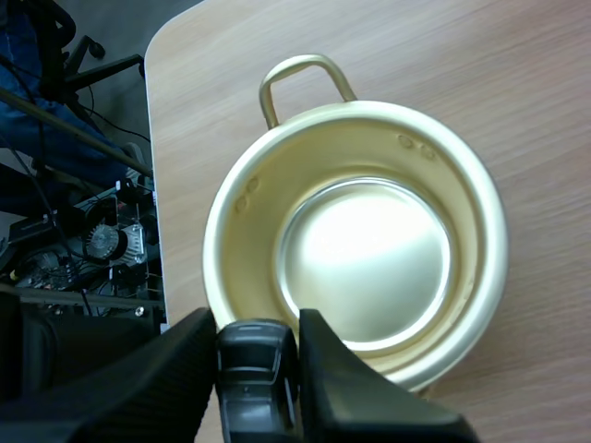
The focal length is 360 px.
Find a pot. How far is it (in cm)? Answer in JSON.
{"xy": [360, 214], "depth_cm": 24.8}
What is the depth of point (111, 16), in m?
1.87
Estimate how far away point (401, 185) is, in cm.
23.8
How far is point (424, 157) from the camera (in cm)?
20.6
